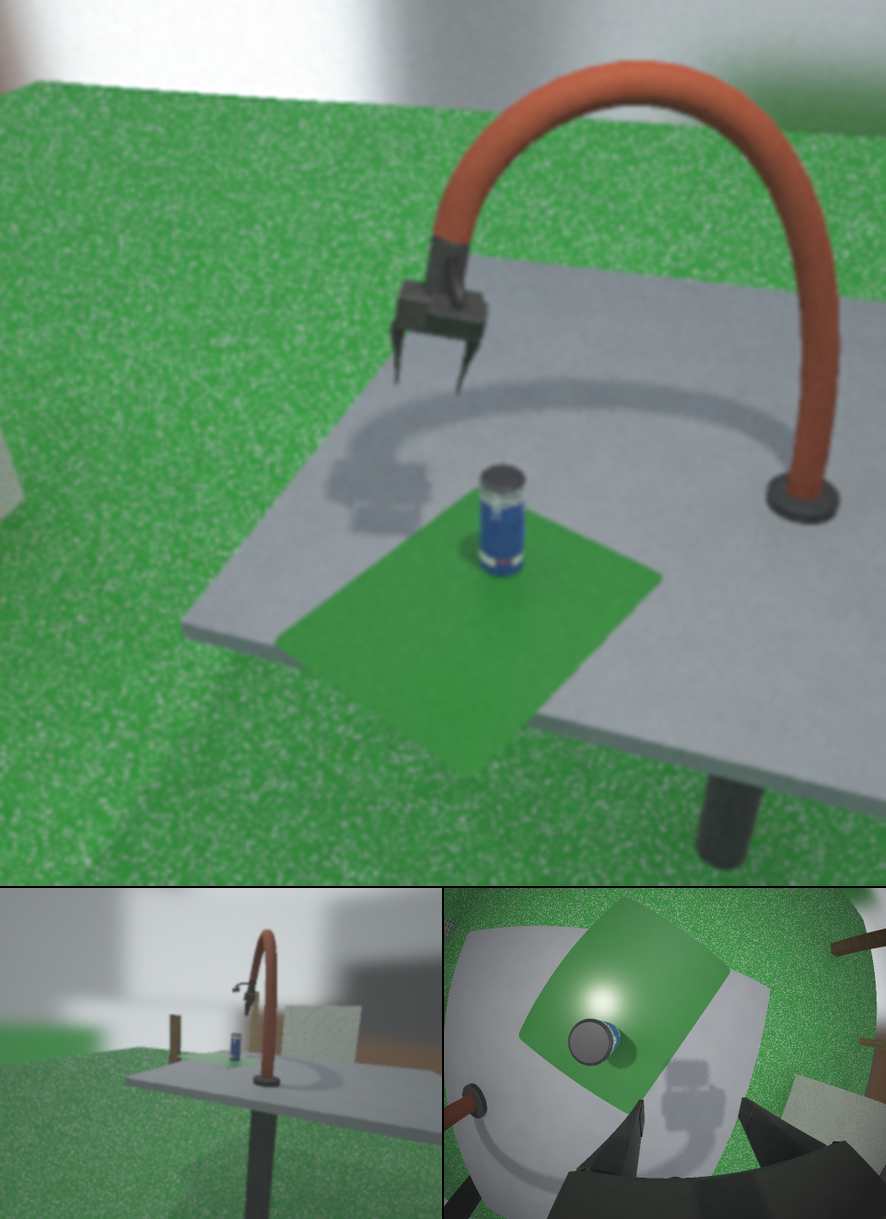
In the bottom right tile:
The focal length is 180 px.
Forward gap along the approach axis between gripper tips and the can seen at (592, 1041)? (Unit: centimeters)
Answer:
Roughly 8.0 centimeters
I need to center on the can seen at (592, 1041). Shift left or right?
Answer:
Left
